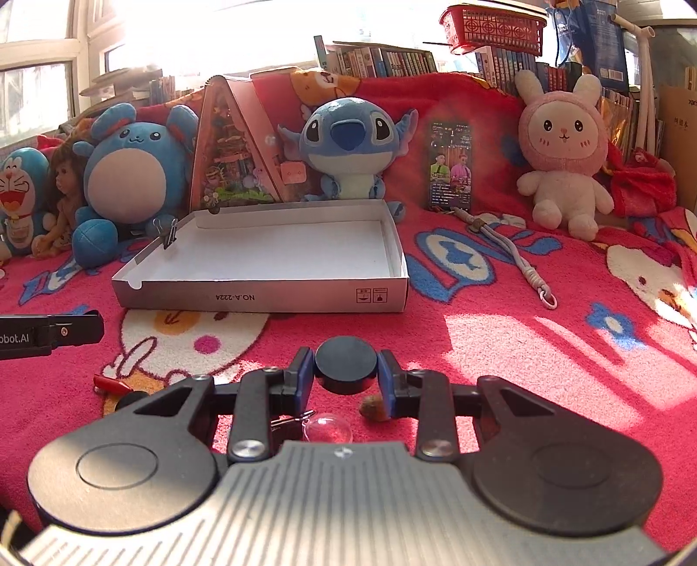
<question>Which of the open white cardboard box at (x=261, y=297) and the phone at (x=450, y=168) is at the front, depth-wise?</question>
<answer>the open white cardboard box</answer>
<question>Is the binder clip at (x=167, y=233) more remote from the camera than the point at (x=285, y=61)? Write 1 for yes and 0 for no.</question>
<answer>0</answer>
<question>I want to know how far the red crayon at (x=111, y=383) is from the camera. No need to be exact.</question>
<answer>19 centimeters</answer>
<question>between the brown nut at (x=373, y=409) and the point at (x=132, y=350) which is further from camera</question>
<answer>the point at (x=132, y=350)</answer>
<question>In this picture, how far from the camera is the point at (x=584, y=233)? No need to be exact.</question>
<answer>38 centimeters</answer>
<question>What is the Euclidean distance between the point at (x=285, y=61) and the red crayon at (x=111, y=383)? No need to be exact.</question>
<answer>73 centimeters</answer>
